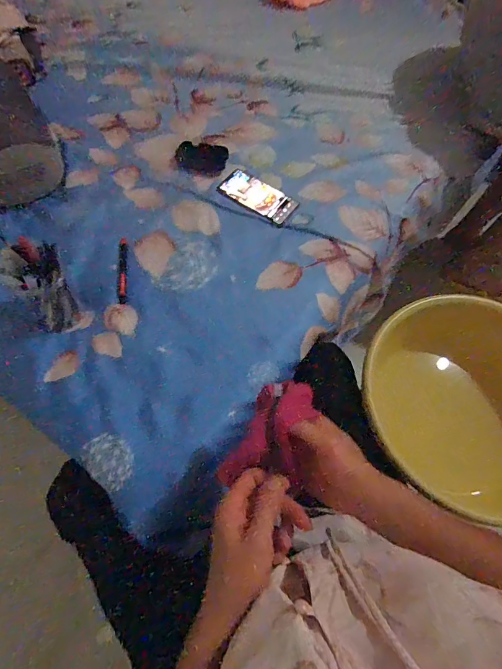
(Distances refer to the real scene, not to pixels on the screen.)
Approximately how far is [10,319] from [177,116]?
59.5 cm

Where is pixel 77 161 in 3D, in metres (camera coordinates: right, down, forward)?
(-0.373, -0.372, 0.802)

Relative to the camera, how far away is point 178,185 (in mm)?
764

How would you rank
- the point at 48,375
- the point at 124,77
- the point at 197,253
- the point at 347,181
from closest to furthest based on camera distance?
the point at 48,375
the point at 197,253
the point at 347,181
the point at 124,77

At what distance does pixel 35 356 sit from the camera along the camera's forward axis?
1.889 ft

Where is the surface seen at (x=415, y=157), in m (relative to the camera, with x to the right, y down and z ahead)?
(0.365, -0.393, 0.828)

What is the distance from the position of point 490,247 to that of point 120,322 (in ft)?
2.64

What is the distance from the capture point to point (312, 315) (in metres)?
0.66

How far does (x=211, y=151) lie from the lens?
81.1cm

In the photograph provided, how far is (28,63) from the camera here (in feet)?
2.90

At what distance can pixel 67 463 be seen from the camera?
516 millimetres

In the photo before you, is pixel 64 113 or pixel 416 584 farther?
pixel 64 113

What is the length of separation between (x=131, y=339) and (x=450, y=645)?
526mm

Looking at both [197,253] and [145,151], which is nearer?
[197,253]

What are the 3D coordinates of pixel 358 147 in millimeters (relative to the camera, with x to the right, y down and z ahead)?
(237, -412, 824)

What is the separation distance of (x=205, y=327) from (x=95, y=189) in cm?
39.4

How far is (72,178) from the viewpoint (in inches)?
30.51

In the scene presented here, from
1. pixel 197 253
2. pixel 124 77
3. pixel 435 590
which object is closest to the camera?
pixel 435 590

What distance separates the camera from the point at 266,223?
0.73 m

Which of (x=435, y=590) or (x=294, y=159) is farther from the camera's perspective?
(x=294, y=159)

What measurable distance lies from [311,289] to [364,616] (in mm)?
495

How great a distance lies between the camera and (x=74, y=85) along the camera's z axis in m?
0.89

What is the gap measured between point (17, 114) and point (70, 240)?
398 millimetres
